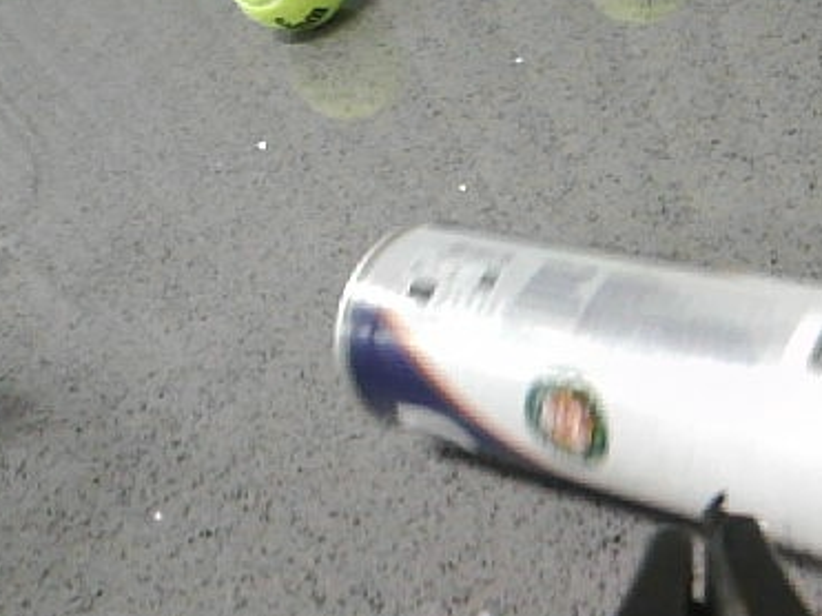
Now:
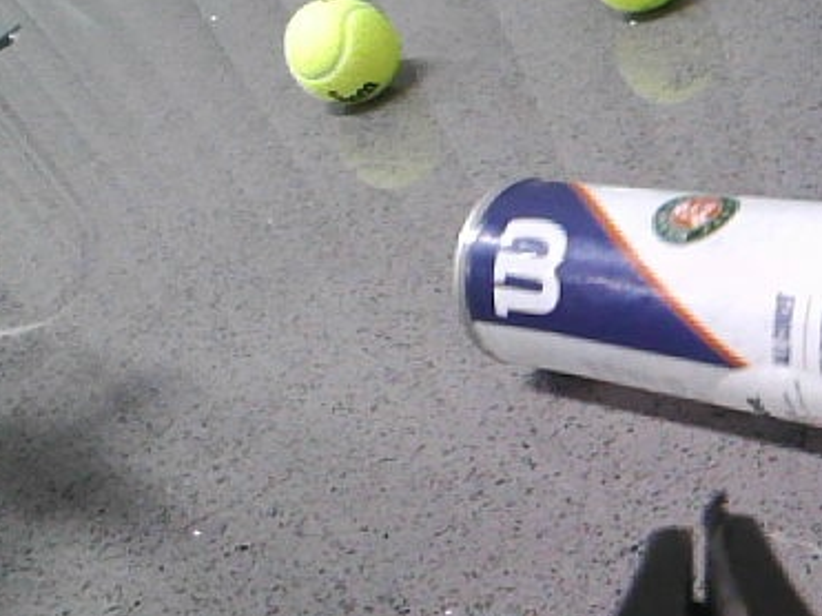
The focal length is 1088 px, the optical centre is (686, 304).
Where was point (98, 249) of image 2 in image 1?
[39, 195]
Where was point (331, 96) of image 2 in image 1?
[278, 23]
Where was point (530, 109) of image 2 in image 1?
[493, 38]
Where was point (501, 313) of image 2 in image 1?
moved
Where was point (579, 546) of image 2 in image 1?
[558, 539]
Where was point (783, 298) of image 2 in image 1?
moved
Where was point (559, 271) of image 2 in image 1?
moved
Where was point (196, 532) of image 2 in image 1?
[156, 519]
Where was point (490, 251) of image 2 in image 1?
moved
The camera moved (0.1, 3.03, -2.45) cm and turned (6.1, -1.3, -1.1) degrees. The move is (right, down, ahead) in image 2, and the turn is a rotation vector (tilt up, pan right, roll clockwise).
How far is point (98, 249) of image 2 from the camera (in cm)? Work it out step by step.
Match in image 1: (39, 195)
Lens distortion: small
Corrected for the turn = (39, 195) rotated by (-6.1, 1.3, 1.1) degrees = (76, 300)
Disparity in y = 300 - 249 = 51 px
Pixels from centre = 300 - 304 = -4 px
Depth = (focal length × move down - pixels from centre × move ahead) / disparity = (1088 × 3.03 - (-4) × (-2.45)) / 51 = (3296.64 - 9.8) / 51 = 3286.84 / 51 = 64.4 cm
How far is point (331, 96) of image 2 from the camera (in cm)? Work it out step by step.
Match in image 1: (278, 23)
Lens distortion: small
Corrected for the turn = (278, 23) rotated by (-6.1, 1.3, 1.1) degrees = (319, 138)
Disparity in y = 138 - 96 = 42 px
Pixels from centre = 138 - 304 = -166 px
Depth = (focal length × move down - pixels from centre × move ahead) / disparity = (1088 × 3.03 - (-166) × (-2.45)) / 42 = (3296.64 - 406.7) / 42 = 2889.94 / 42 = 68.8 cm
